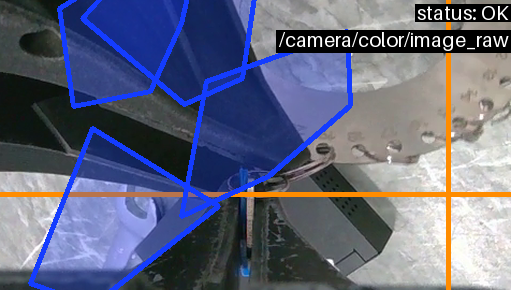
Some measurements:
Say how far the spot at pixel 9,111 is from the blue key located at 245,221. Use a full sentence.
The distance from the spot at pixel 9,111 to the blue key located at 245,221 is 7.5 cm.

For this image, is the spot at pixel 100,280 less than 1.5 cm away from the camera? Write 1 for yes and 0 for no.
0

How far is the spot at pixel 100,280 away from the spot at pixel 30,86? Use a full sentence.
The spot at pixel 30,86 lies at a distance from the spot at pixel 100,280 of about 11.6 cm.

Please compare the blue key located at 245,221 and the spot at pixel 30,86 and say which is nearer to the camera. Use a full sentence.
Of the spot at pixel 30,86 and the blue key located at 245,221, the one nearer the lens is the blue key located at 245,221.

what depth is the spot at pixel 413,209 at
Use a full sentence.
Looking through the camera, the spot at pixel 413,209 is about 24.8 cm away.

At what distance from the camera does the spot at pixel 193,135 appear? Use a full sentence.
Looking through the camera, the spot at pixel 193,135 is about 12.6 cm away.

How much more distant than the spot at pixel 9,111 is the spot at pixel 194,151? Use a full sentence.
How much farther the spot at pixel 194,151 is than the spot at pixel 9,111 from the camera: 2.5 cm.

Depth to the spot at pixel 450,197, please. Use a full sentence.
The spot at pixel 450,197 has a depth from the camera of 23.6 cm.

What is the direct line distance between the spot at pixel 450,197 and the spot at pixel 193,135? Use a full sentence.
The direct distance between the spot at pixel 450,197 and the spot at pixel 193,135 works out to 16.3 cm.

